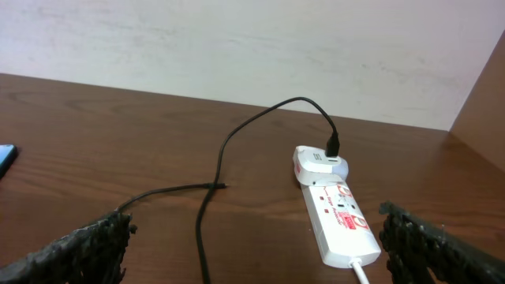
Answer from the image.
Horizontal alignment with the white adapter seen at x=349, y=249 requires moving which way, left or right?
right
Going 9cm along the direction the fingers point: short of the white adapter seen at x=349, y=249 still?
yes
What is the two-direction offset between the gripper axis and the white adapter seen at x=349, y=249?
right 10.2cm, down 13.9cm
